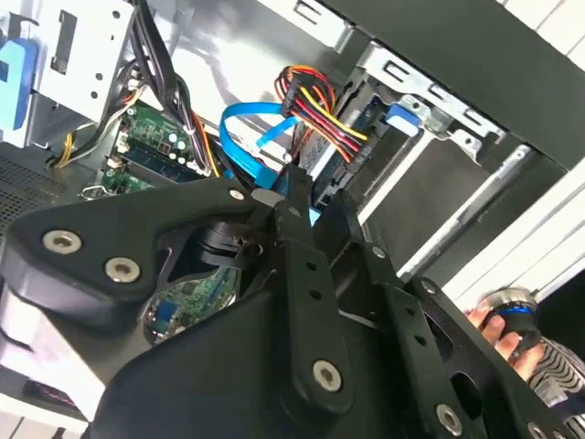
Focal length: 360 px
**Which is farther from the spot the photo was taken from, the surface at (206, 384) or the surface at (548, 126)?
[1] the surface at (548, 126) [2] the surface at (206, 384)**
1

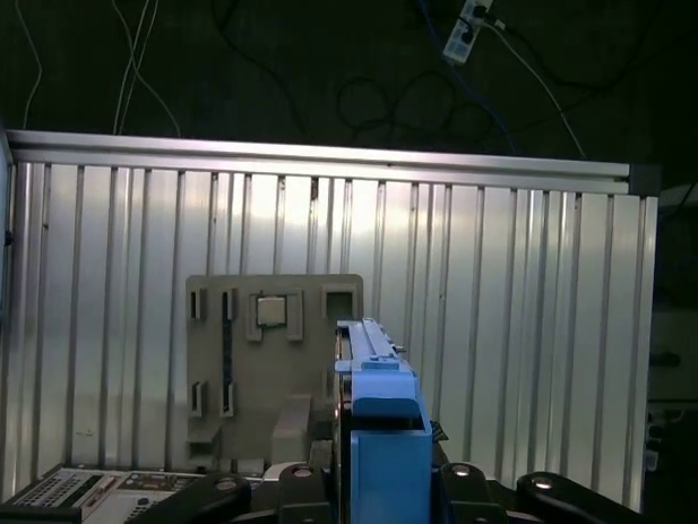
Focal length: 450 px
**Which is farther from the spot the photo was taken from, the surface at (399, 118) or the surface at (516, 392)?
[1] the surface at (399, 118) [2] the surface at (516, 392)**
1

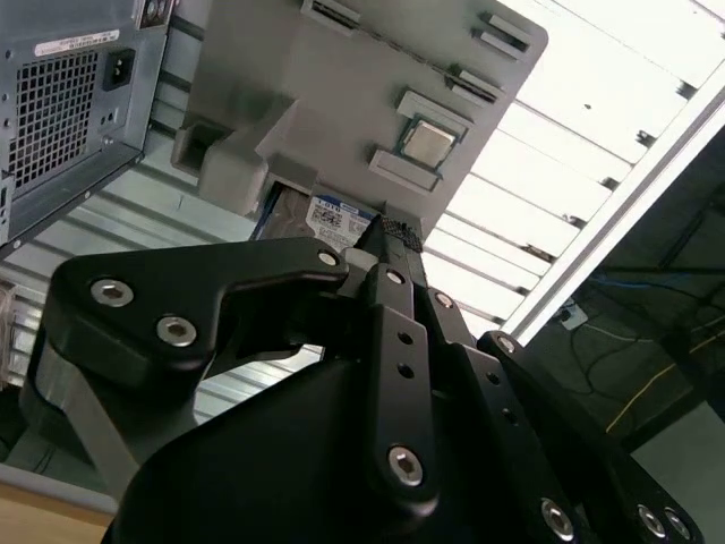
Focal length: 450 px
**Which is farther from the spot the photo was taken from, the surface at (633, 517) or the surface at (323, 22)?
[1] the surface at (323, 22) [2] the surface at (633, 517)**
1

